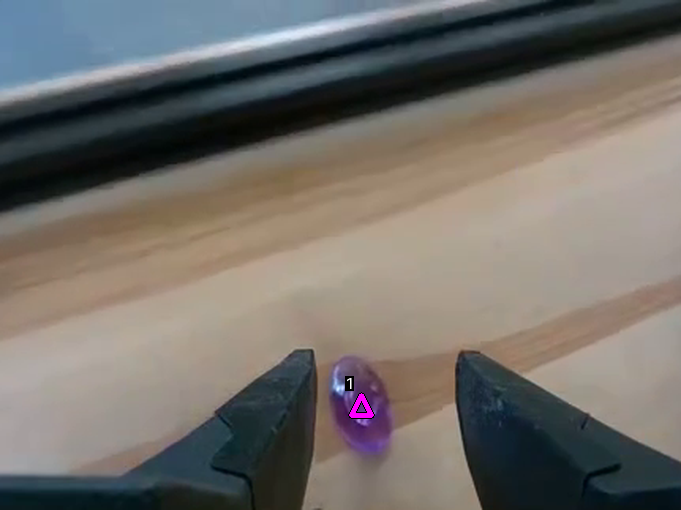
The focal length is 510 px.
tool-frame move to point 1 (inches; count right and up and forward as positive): -0.2, -0.6, 0.6
